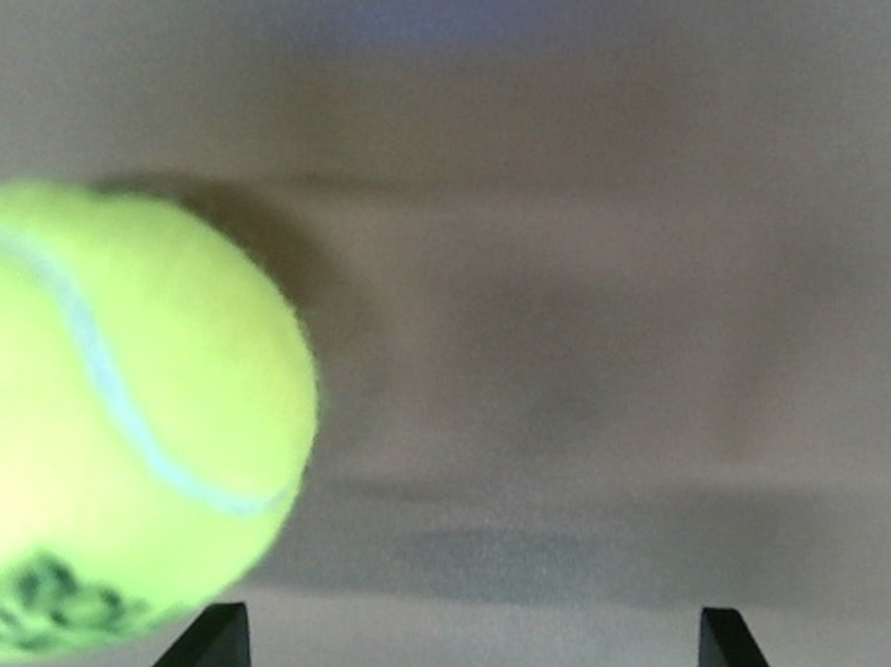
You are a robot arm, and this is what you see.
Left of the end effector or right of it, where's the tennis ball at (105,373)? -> Left.
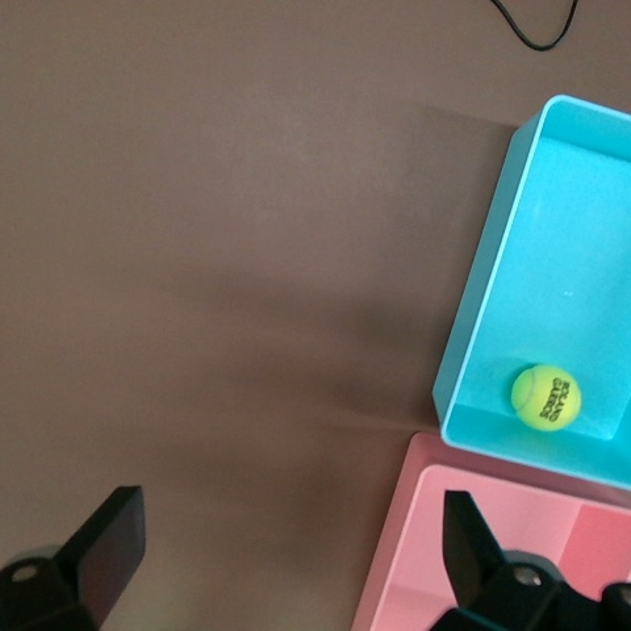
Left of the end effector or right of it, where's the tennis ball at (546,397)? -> Right.
